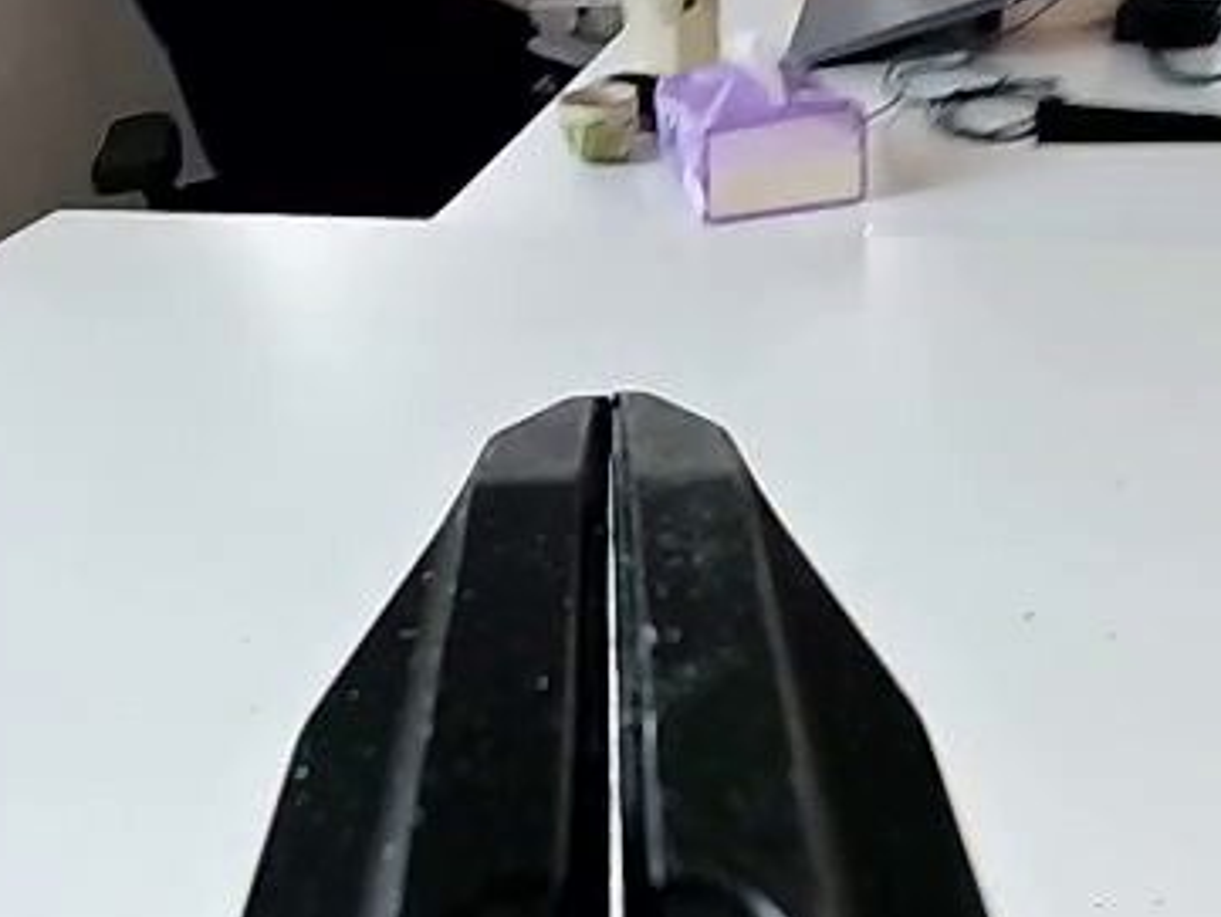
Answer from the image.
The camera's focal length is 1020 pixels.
How wide does the purple tissue box at [755, 140] measure (millimeters)? Just the number.
=> 111
Along the viewing direction, how far away is the purple tissue box at [755, 140] (millimeters)? Just the number.
=> 563
